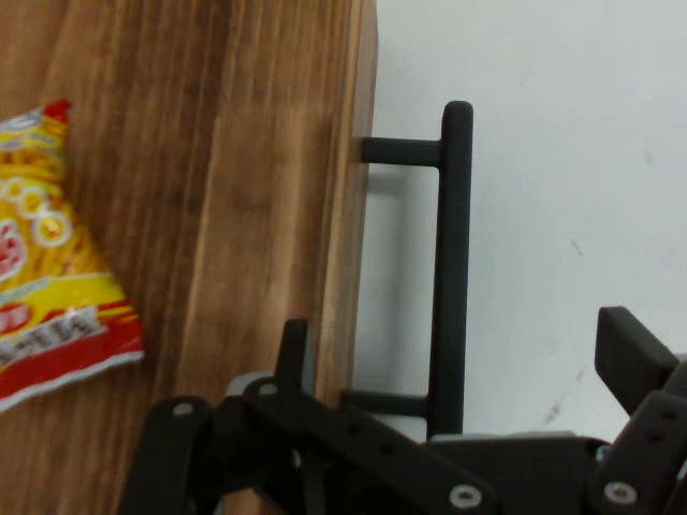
Estimate depth: the dark wooden box at [247, 216]. No need to be exact. Don't use digits.
twenty-five centimetres
Estimate depth: the yellow-and-red snack packet at [54, 268]. No need to be exact. Don't use digits.
twenty-three centimetres
Estimate depth: the black bar handle at [453, 268]. No need to be exact. Don't use digits.
thirty centimetres
Estimate depth: the surface at [85, 494]. No need to be exact. Don't use digits.
twenty-three centimetres
Estimate depth: the surface at [370, 483]. No need to be exact. Don't use digits.
ten centimetres
Estimate depth: the surface at [453, 483]. No need to be exact. Don't use digits.
ten centimetres
Depth-wise, which is further back, the surface at [671, 58] or the surface at [219, 436]?
the surface at [671, 58]
